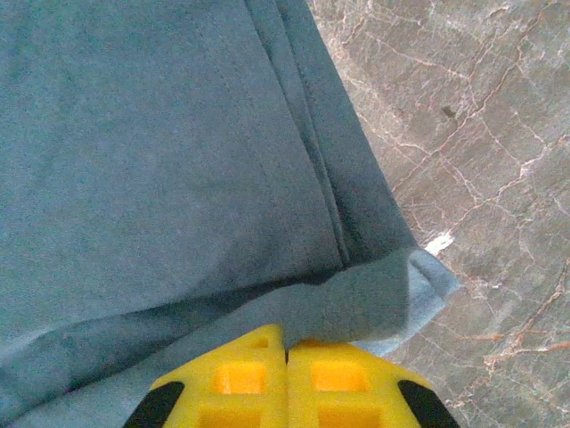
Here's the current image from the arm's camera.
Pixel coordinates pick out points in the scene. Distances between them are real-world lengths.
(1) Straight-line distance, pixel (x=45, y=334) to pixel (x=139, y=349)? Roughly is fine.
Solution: About 4 cm.
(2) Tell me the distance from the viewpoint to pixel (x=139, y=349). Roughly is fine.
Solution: About 16 cm.
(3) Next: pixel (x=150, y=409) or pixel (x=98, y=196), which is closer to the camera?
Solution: Pixel (x=150, y=409).
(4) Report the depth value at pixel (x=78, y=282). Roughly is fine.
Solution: About 15 cm.
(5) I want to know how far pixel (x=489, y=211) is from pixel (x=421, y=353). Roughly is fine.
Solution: About 7 cm.
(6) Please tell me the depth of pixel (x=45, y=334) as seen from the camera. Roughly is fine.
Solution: About 16 cm.
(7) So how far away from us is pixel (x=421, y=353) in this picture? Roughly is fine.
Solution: About 16 cm.
